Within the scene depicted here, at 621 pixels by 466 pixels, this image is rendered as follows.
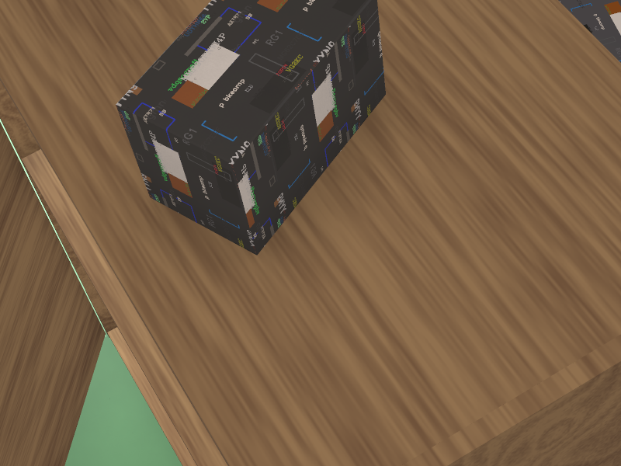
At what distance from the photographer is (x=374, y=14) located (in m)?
0.612

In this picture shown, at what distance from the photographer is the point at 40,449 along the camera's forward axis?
116.3 centimetres

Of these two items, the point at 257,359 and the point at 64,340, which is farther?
the point at 64,340

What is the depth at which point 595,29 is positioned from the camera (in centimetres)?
263.0

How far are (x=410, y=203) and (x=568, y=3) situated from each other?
2.157 meters

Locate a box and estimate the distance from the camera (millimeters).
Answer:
(254, 109), 573 millimeters

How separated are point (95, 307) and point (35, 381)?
0.134 m

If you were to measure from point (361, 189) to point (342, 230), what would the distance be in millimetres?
25

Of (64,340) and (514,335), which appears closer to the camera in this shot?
(514,335)

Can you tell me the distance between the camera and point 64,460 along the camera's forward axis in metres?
1.223

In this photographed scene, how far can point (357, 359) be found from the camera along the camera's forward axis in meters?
0.585

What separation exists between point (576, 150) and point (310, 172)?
132 mm

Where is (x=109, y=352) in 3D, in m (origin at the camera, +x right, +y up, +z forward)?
(-0.202, -0.121, 1.292)

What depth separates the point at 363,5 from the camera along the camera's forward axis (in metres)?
0.600

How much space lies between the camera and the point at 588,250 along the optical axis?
60.3 centimetres

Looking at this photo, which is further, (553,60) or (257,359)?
(553,60)

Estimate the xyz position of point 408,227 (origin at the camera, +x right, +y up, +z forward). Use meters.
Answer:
(0.047, 0.003, 0.621)

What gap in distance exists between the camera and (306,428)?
568 mm
